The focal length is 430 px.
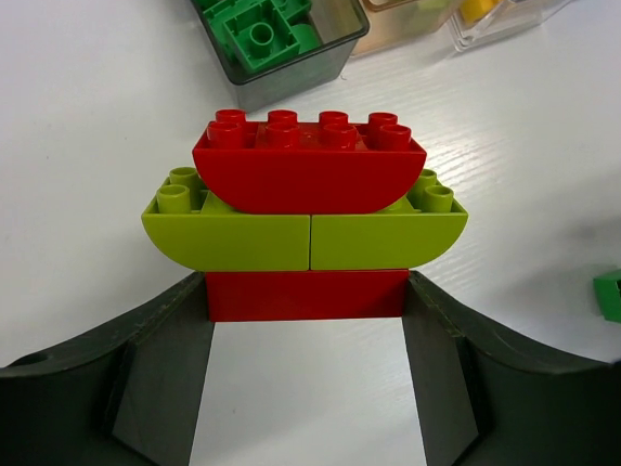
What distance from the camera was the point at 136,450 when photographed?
87 mm

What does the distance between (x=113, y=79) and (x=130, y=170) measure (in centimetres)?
5.8

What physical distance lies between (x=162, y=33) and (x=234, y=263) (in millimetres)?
210

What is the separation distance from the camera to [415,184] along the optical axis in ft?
0.442

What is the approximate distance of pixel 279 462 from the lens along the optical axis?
26.5cm

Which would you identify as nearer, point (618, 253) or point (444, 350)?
point (444, 350)

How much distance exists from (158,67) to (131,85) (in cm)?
2.0

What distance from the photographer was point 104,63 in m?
0.266

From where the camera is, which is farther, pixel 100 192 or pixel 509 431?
pixel 100 192

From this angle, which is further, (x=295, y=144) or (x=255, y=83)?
(x=255, y=83)

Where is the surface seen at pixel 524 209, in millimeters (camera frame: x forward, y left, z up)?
(292, -151, 16)

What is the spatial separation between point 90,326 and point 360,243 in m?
0.203

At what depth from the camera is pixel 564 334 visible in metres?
0.291

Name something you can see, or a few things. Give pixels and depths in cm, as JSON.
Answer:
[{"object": "curved red brick", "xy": [308, 162], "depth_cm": 11.1}]

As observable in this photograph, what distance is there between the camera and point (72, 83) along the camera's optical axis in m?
0.263

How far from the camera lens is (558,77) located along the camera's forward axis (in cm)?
30.1

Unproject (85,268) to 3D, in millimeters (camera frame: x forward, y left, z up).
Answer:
(259, 135, -21)

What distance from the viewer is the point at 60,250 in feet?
0.845
